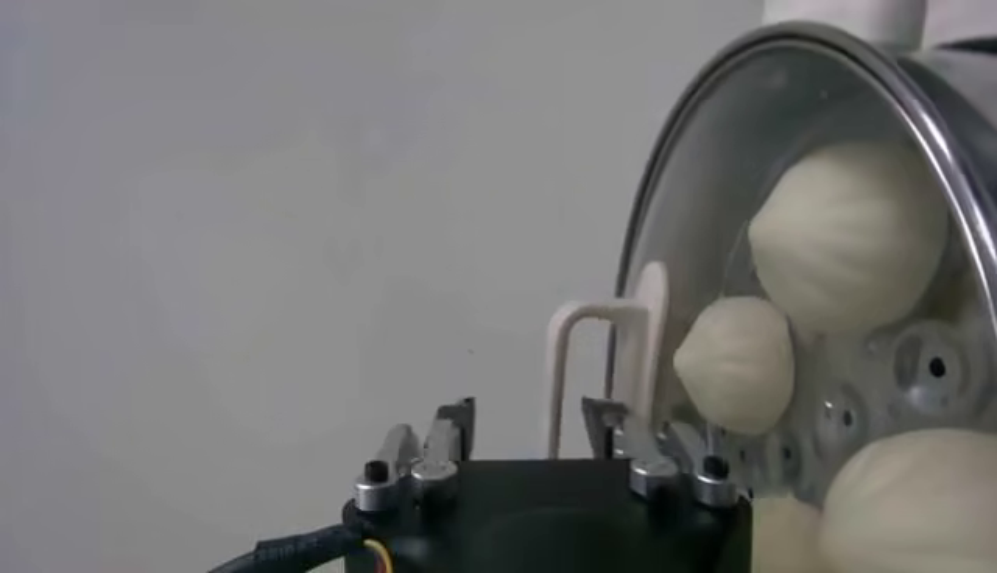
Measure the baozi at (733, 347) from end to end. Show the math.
Real size ≈ 7.0 cm
Edges: (733, 298), (733, 430)
Size in the image = 430 - 298 = 132 px
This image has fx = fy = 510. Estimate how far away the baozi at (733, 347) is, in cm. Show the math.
Depth = focal length × real size / size in the image = 510 × 7.0 / 132 = 27.0 cm
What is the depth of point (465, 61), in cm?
50.9
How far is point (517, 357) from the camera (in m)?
0.554
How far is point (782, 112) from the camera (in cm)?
21.1
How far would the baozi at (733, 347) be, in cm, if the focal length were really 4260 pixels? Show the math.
Depth = focal length × real size / size in the image = 4260 × 7.0 / 132 = 225.9 cm
